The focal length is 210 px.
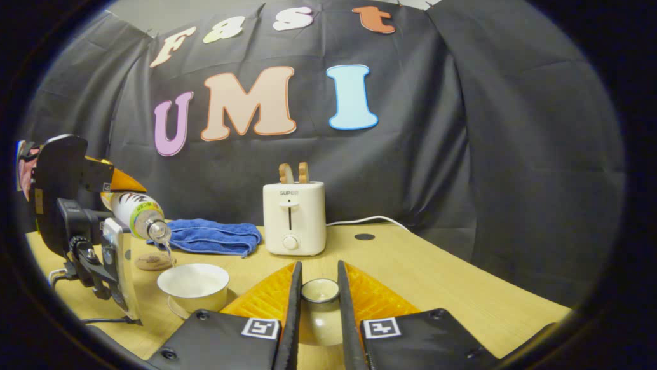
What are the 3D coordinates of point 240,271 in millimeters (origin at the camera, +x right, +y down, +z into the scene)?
(-174, 197, 345)

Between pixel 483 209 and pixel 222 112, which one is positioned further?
pixel 222 112

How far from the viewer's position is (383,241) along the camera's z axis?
0.550 m

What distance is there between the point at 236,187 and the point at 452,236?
0.867 metres

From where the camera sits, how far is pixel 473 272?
0.275 metres

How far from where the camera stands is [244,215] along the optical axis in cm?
74.9

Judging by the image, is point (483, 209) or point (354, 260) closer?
point (354, 260)

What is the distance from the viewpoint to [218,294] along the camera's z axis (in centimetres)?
18.1

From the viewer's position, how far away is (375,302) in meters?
0.089

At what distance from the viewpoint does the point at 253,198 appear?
2.442ft

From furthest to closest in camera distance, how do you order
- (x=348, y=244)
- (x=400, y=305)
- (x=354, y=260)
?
(x=348, y=244), (x=354, y=260), (x=400, y=305)

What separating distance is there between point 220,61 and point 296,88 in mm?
427

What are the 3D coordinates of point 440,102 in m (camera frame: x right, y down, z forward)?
(0.444, -0.368, 0.659)

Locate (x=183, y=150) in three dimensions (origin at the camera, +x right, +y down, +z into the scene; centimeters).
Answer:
(-61.9, -16.2, 70.0)

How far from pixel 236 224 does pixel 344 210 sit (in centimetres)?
38.3

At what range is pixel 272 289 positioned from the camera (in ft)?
0.334

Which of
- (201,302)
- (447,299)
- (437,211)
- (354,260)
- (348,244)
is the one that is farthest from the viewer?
(437,211)

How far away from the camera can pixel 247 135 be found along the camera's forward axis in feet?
2.376

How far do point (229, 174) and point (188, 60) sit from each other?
0.752 m

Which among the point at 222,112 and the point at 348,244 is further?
the point at 222,112

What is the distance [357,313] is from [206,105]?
0.929 meters

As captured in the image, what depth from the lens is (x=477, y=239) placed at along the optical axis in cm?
58.0

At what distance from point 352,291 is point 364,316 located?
0.028 metres
